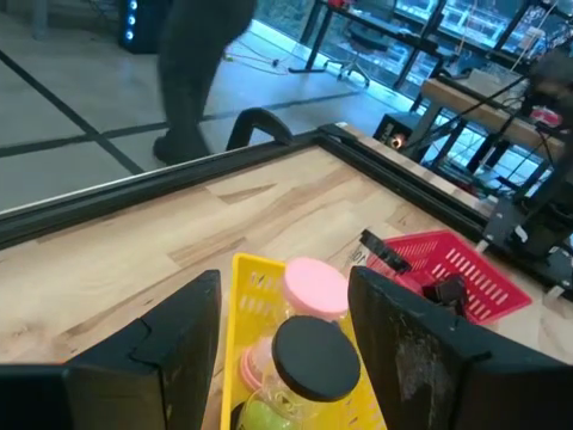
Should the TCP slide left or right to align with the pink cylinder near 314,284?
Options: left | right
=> right
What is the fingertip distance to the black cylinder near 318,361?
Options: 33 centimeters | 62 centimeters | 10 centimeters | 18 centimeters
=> 10 centimeters
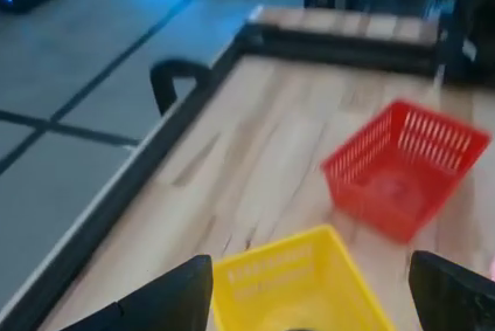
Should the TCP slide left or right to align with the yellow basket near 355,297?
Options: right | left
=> right
